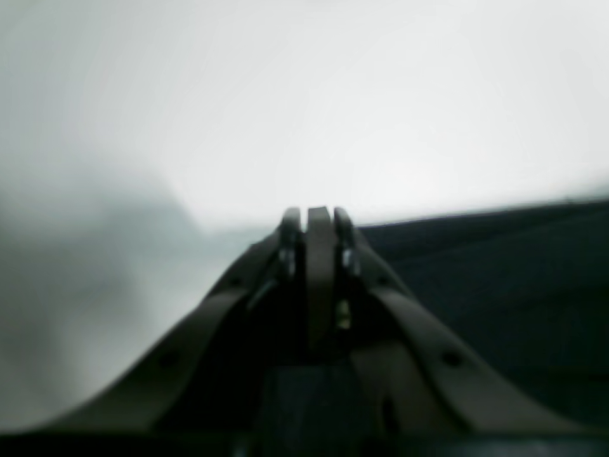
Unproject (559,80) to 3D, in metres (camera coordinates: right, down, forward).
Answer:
(0.170, -0.099, 0.225)

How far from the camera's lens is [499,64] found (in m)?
0.228

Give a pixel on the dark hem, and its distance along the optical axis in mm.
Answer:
(533, 211), 214 mm

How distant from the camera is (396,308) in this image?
0.076 meters

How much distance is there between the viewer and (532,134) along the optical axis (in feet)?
0.731

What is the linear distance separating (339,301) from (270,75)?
17.8 cm

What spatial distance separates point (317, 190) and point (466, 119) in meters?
0.110

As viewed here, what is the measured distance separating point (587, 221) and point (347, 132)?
0.161 m

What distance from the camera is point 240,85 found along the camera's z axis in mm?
225

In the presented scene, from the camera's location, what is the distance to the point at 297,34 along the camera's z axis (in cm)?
23.0

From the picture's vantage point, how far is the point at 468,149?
22.3 cm

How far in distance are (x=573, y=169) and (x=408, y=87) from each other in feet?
0.394

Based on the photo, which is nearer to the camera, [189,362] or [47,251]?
[189,362]

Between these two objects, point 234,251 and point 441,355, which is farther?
point 234,251

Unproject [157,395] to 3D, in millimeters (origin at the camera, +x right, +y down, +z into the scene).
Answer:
(-23, 26, 54)

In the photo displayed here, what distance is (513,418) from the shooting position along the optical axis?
5.0 cm

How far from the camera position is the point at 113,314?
0.683 feet
